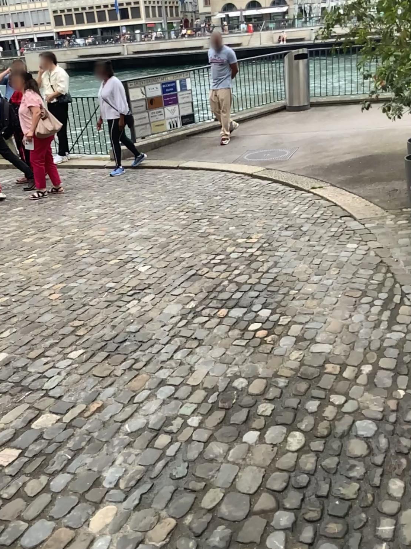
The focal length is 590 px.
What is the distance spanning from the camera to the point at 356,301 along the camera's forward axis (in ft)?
12.1

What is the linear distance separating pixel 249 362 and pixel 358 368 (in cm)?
55

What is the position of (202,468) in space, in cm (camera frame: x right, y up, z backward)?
(-1, -76, -237)

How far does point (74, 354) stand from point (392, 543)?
199 centimetres

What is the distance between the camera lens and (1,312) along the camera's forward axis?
4033mm

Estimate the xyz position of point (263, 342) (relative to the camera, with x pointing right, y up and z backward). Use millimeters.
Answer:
(324, -378, -3293)

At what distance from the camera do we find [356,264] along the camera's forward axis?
13.9 feet

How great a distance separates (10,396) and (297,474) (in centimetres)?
151

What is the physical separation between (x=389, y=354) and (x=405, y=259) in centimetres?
139

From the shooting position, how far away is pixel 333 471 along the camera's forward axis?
229 cm

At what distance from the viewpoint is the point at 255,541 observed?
2012 millimetres

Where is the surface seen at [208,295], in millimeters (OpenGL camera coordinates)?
(18, -140, -3973)

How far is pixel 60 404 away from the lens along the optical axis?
2885 millimetres

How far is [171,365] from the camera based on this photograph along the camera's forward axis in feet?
10.3

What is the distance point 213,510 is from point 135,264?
8.94 feet

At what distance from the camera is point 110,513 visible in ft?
7.19

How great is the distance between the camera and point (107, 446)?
2.55m
